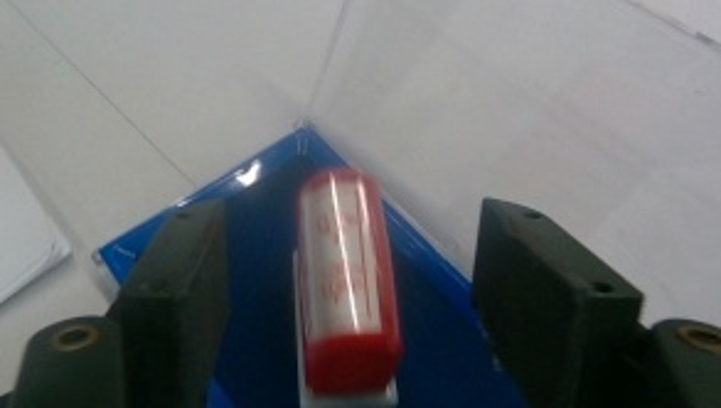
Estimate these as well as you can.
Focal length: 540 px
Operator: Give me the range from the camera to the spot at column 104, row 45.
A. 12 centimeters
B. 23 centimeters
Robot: B.
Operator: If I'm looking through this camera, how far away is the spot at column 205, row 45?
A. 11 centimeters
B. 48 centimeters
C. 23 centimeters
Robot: C.
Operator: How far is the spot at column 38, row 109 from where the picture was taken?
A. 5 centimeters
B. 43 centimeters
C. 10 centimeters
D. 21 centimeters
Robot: D.
